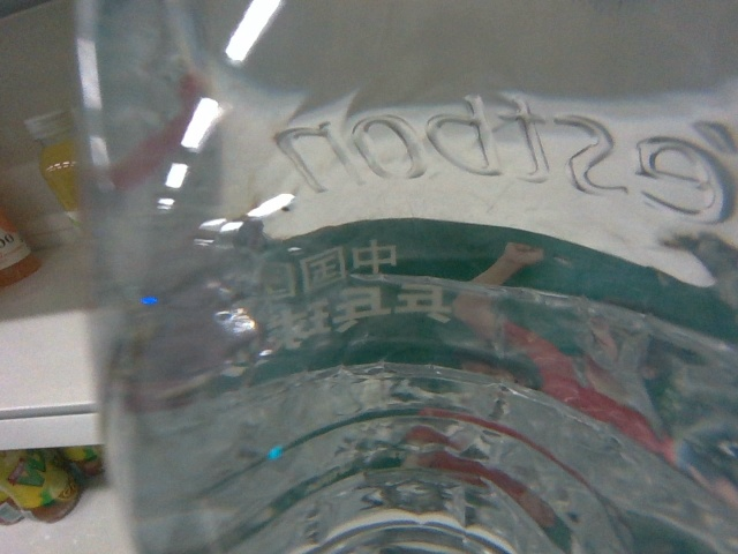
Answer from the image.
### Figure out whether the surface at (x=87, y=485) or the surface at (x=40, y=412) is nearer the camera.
the surface at (x=40, y=412)

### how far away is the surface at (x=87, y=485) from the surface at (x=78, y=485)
approximately 1.3 cm

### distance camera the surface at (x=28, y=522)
approximately 64.1 cm

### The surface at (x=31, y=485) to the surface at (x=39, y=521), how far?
approximately 8.0 cm

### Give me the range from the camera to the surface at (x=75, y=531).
approximately 61.0 cm

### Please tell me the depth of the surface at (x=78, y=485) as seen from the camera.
approximately 65.7 cm

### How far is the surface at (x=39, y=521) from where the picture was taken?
approximately 63.2 cm

